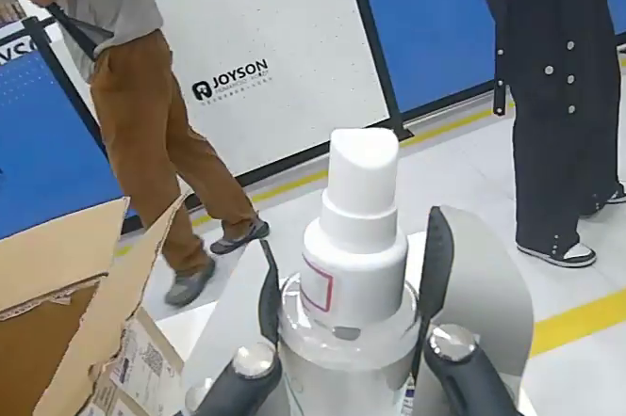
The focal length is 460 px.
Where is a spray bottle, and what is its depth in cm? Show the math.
Pixel: (349, 318)
Edges: (280, 329), (417, 329)
Size in the image = 417 − 280 = 137 px
Actual size ≈ 3.2 cm
Distance from the camera = focal length × actual size ÷ size in the image = 460 × 3.2 ÷ 137 = 10.7 cm
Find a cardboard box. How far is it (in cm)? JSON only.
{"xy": [6, 346], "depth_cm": 43.3}
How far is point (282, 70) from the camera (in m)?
2.416
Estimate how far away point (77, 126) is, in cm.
226.3
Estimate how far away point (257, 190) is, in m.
2.597
